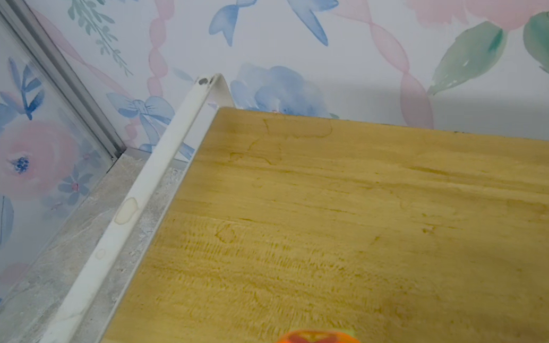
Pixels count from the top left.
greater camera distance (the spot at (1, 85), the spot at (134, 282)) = spot at (1, 85)
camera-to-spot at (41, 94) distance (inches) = 27
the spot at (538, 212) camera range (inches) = 6
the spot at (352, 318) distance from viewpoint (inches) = 5
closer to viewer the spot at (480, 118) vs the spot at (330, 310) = spot at (330, 310)
